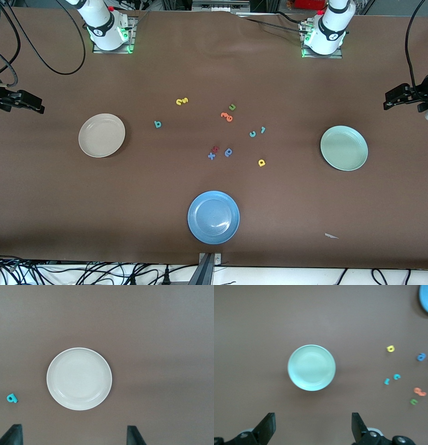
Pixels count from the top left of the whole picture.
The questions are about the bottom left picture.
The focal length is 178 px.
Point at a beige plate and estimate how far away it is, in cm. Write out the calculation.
Pixel: (79, 378)
Opposite edges: (46, 379), (112, 379)
Apparent span = 112 - 46 = 66 px
Actual span ≈ 19.9 cm
Depth = focal length * actual span / apparent span = 178 * 19.9 / 66 = 53.7 cm
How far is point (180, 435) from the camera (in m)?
0.595
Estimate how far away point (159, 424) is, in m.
0.589
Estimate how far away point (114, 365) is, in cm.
55.4
